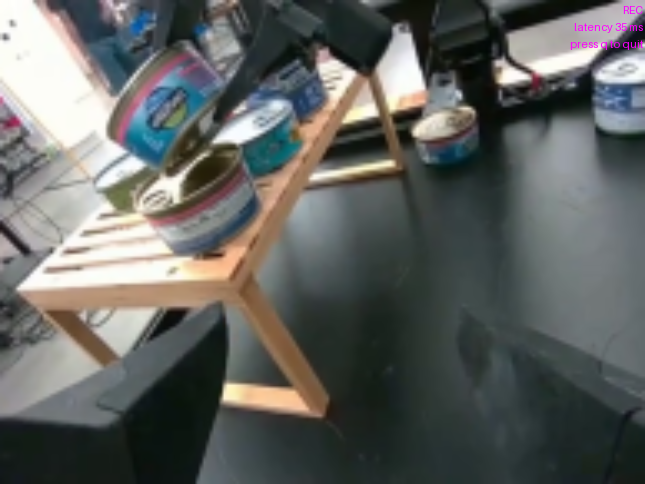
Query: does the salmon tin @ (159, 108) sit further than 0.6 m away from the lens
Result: no
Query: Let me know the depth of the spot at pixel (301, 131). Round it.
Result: 0.41 m
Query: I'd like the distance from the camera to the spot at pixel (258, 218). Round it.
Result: 0.31 m
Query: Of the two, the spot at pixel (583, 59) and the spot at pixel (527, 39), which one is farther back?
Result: the spot at pixel (527, 39)
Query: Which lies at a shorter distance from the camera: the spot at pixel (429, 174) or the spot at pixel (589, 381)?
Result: the spot at pixel (589, 381)
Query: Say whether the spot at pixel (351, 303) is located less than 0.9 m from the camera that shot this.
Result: yes
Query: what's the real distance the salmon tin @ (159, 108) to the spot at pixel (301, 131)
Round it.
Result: 0.17 m
